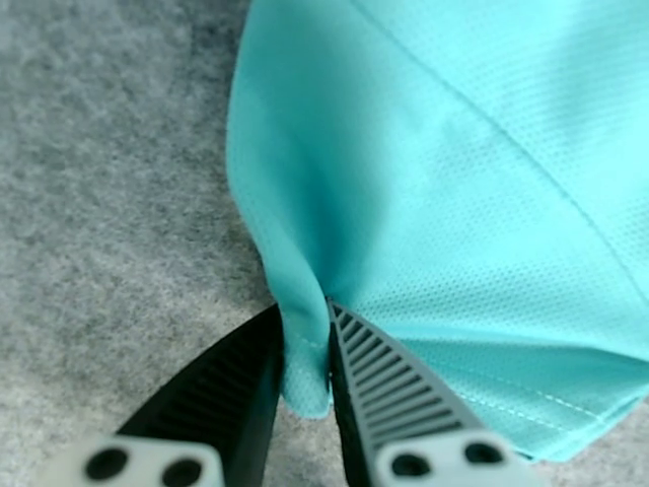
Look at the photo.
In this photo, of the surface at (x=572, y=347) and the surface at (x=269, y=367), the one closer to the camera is the surface at (x=269, y=367).
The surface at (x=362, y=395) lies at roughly 3.6 inches from the camera.
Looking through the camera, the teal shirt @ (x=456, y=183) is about 4.6 inches away.
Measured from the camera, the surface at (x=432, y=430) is 3.2 inches away.
